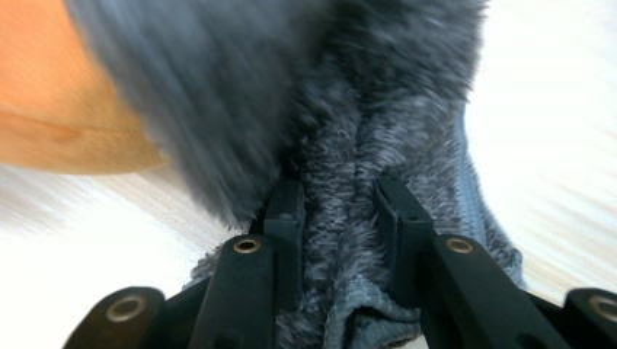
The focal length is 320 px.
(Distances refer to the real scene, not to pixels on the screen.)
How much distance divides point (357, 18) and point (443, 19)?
3.2 cm

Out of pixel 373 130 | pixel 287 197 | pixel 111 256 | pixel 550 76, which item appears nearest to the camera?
pixel 287 197

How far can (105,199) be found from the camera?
13.1 centimetres

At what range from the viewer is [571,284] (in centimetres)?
13.0

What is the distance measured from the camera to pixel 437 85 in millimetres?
114

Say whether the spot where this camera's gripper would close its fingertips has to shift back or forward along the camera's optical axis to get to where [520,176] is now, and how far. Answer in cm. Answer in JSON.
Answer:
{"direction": "forward", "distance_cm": 2.7}

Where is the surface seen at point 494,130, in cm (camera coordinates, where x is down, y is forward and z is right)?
(-2.0, 14.3, 8.5)

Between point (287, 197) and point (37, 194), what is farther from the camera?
point (37, 194)

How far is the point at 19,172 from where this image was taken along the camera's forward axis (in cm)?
13.2

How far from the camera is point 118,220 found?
12.9cm

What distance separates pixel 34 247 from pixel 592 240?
0.232 meters

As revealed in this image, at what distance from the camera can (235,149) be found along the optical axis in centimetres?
8.7

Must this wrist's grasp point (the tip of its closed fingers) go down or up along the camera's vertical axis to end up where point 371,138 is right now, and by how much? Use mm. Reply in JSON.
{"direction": "up", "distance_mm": 18}

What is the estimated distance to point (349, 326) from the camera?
0.262 ft

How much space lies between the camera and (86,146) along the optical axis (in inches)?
3.78

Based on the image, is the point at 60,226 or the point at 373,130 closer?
the point at 373,130

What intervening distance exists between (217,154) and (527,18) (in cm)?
16.8

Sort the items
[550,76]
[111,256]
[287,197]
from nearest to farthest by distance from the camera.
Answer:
[287,197] < [111,256] < [550,76]

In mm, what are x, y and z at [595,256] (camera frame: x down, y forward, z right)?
(35, 133, 122)

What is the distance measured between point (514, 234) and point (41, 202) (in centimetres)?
19.8

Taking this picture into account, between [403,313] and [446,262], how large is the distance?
22mm

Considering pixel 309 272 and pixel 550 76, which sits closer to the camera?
pixel 309 272

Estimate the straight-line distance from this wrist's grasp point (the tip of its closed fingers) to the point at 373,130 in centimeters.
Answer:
2.6

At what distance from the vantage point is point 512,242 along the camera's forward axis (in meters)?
0.133

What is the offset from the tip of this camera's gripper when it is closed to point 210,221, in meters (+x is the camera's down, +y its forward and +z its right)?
(0.013, 0.018, -0.049)

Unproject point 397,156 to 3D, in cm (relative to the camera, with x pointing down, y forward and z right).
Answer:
(-0.6, 10.3, 2.9)

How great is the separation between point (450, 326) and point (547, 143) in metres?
0.123
